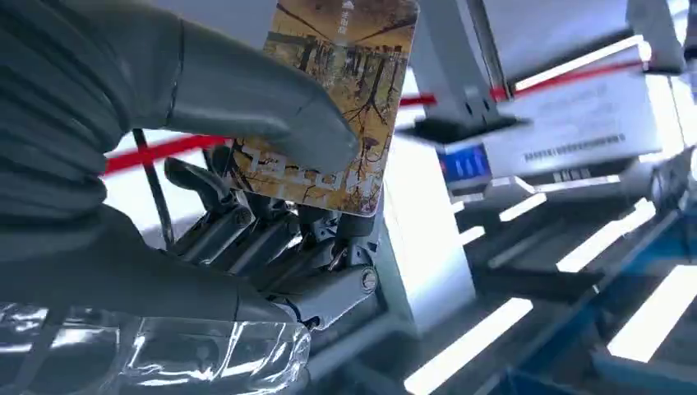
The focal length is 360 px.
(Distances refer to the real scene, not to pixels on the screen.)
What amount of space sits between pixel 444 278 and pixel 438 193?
0.877 metres

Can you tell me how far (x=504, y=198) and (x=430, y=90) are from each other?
4569 millimetres

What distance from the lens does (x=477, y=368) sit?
2570 millimetres

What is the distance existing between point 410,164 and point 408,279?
111.3 cm

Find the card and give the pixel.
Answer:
(345, 74)

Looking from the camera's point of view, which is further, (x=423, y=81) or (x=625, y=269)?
(x=625, y=269)

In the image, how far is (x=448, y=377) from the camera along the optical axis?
2.566 metres

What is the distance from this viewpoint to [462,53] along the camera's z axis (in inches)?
51.52

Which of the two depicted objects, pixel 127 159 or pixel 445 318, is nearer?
pixel 127 159

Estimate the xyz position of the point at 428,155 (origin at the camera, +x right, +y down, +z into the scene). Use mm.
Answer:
(821, -471, 3688)

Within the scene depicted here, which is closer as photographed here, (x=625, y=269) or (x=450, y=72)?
(x=450, y=72)

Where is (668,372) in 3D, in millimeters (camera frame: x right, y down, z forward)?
(1769, 952, 1955)

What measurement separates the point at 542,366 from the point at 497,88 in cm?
183.0

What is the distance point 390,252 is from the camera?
338.8cm

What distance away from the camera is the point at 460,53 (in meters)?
1.306

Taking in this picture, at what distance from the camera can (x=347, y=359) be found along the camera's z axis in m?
3.347

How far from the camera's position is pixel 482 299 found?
12.343 feet

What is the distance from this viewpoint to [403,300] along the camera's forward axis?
345.5 cm
